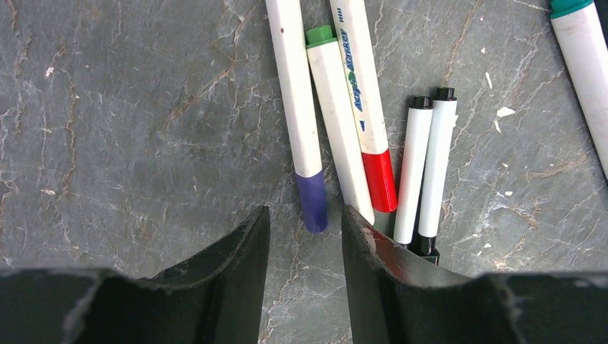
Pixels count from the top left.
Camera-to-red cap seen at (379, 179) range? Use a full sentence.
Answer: In camera coordinates, the red cap seen at (379, 179) has a depth of 14.1 cm.
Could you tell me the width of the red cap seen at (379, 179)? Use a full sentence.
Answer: To fit around the red cap seen at (379, 179), the fingers should spread 1.2 cm.
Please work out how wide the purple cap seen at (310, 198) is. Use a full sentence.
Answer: A grasp on the purple cap seen at (310, 198) requires a jaw opening of about 1.3 cm.
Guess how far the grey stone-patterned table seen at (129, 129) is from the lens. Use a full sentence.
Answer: Seen from the camera, the grey stone-patterned table lies at a depth of 14.3 cm.
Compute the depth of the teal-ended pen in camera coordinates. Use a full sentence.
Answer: The distance from the camera to the teal-ended pen is 12.6 cm.
